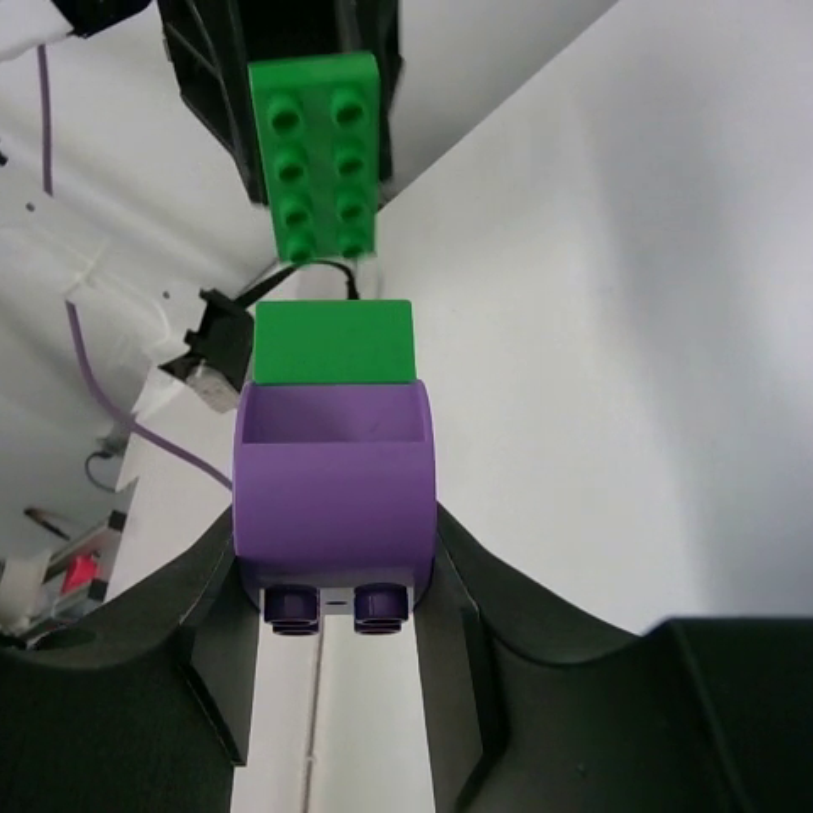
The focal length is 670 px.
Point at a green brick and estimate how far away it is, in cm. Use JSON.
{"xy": [315, 102], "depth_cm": 16.5}
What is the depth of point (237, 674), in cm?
10.4
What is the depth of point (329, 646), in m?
0.52
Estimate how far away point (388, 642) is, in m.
0.47
